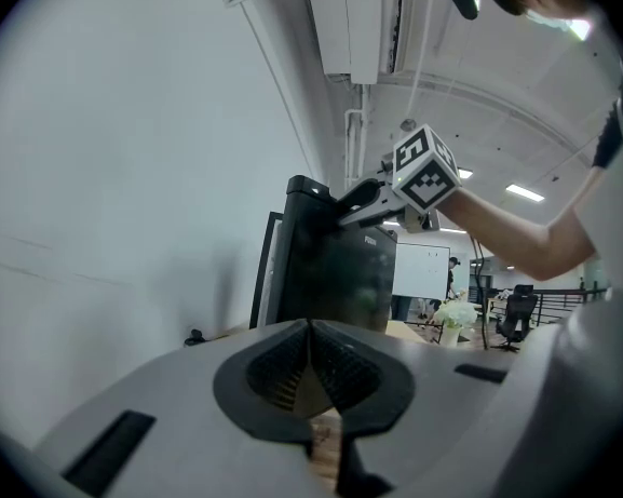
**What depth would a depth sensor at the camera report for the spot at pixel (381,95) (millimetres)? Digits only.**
1843

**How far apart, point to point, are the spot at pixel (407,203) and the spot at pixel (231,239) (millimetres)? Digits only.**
676

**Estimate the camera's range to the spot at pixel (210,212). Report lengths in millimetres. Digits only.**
526

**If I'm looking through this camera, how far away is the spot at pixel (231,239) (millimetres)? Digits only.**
669

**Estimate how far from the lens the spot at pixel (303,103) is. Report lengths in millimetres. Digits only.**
1303

